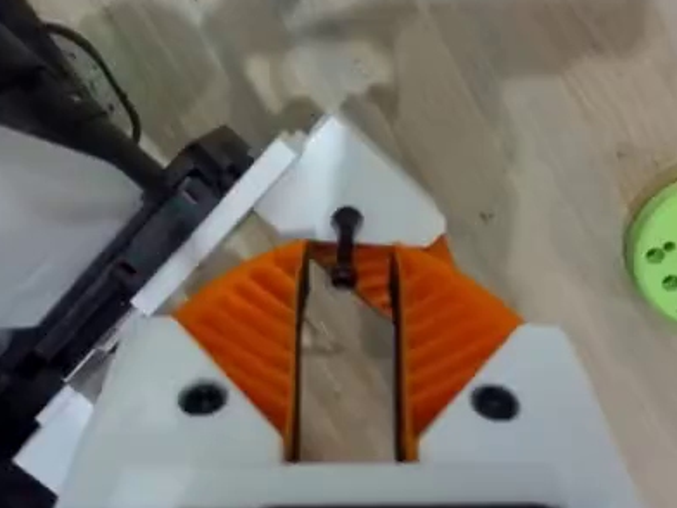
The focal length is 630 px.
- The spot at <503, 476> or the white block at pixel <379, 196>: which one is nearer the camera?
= spot at <503, 476>
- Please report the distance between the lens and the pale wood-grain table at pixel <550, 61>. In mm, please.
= 341
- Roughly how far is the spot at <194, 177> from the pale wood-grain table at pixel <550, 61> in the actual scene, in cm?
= 23.5
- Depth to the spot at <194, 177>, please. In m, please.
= 0.187
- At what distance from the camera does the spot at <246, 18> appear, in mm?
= 348
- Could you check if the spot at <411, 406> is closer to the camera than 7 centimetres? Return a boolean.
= false
